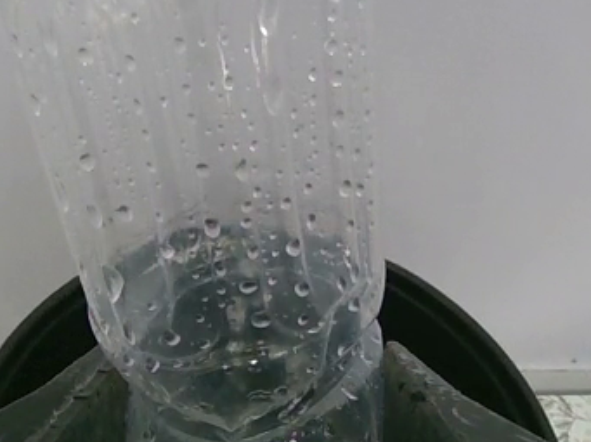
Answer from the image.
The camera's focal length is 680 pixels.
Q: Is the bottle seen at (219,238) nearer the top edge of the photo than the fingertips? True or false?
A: True.
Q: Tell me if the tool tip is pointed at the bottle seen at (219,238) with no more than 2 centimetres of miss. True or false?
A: False.
